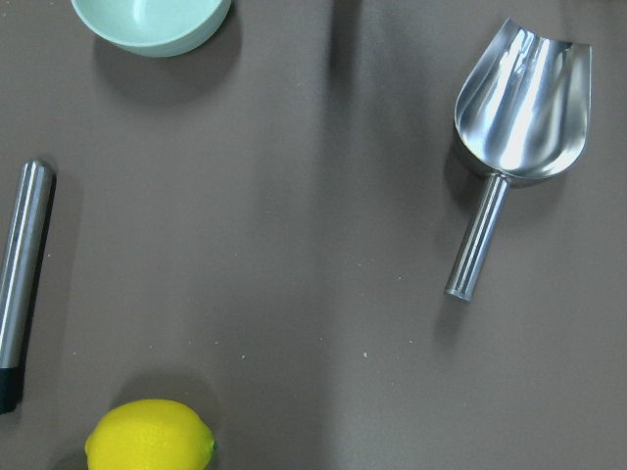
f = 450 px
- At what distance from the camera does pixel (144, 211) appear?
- roughly 38 cm
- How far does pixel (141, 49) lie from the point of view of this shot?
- roughly 36 cm
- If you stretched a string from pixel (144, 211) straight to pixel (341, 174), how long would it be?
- roughly 17 cm
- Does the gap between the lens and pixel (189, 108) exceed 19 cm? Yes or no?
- yes
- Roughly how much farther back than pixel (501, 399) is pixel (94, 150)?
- roughly 5 cm
